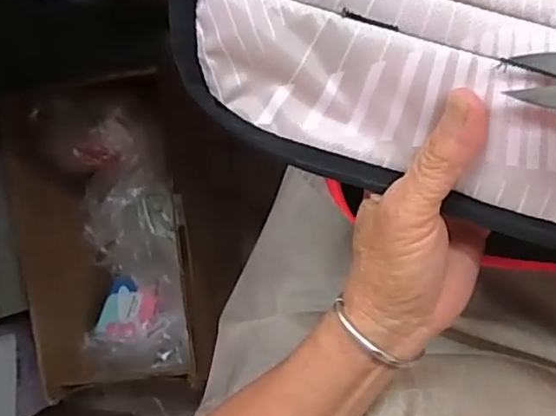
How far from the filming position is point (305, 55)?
0.251m

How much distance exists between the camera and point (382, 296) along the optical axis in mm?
261

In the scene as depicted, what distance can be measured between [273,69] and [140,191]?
25.23 inches

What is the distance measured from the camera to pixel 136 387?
1.141 m

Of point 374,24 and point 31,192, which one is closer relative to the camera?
point 374,24

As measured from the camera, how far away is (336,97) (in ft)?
0.844

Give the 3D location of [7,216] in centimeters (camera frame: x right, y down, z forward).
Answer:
(-35.8, 1.4, 81.5)

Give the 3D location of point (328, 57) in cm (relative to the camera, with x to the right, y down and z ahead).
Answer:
(2.3, -6.4, 25.1)

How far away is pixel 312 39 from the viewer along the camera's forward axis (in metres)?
0.249

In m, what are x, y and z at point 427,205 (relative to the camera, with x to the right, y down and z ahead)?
(0.066, -0.001, 0.243)

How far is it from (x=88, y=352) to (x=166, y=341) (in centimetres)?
12.6

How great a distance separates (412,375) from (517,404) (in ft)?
0.209

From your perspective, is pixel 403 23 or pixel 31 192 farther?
pixel 31 192

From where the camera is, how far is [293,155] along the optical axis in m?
0.264

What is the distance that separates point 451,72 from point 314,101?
62 mm

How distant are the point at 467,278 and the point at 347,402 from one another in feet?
0.296

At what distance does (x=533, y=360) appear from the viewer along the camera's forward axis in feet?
1.189

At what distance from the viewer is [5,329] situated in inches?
36.10

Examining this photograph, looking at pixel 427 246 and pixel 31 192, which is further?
pixel 31 192

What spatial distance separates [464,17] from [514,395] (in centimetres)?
22.1

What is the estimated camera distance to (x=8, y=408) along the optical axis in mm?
921
